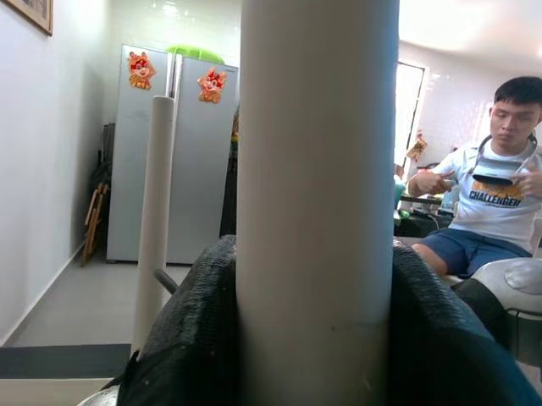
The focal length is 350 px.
Question: How far away does the surface at (257, 381) sit from the point where this was shot?
Answer: 6.5cm

Question: What's the depth to the leg at pixel (318, 211)?
Answer: 6.1cm

Question: What's the range from the camera to the surface at (391, 282)?
Answer: 6.8cm

